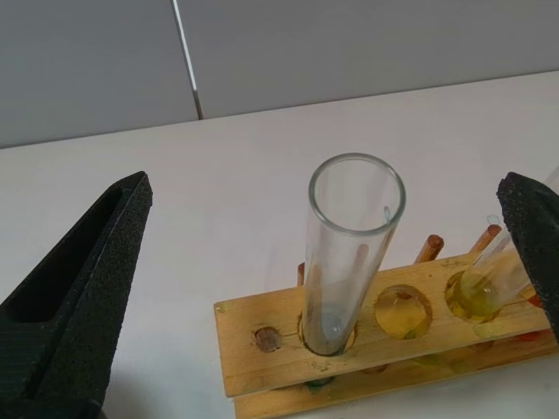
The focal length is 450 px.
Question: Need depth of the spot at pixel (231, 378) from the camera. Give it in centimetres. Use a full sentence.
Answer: From the viewpoint of this photo, the spot at pixel (231, 378) is 16.5 centimeters away.

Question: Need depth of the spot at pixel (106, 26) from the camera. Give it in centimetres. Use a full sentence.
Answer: From the viewpoint of this photo, the spot at pixel (106, 26) is 27.1 centimeters away.

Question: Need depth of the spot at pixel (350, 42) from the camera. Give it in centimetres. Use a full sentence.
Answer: From the viewpoint of this photo, the spot at pixel (350, 42) is 31.2 centimeters away.

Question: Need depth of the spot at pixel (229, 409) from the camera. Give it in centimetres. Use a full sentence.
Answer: From the viewpoint of this photo, the spot at pixel (229, 409) is 24.0 centimeters away.

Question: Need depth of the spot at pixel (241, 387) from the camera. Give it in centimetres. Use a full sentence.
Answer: From the viewpoint of this photo, the spot at pixel (241, 387) is 16.4 centimeters away.

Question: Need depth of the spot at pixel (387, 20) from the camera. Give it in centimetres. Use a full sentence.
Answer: From the viewpoint of this photo, the spot at pixel (387, 20) is 30.2 centimeters away.

